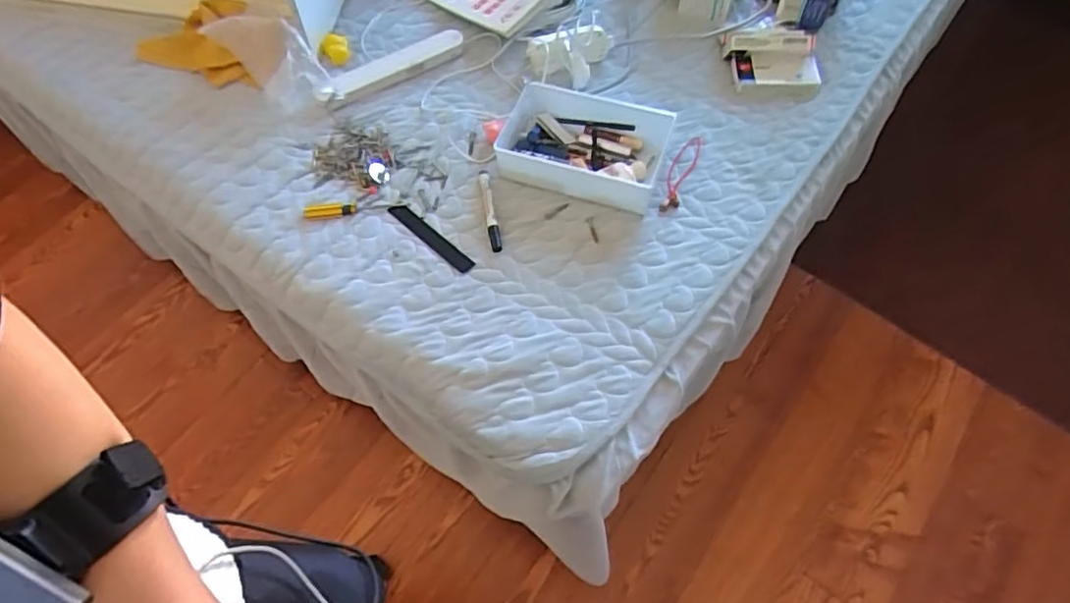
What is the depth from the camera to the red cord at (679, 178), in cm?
88.3
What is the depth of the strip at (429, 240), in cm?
83.3
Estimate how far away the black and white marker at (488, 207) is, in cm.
84.2
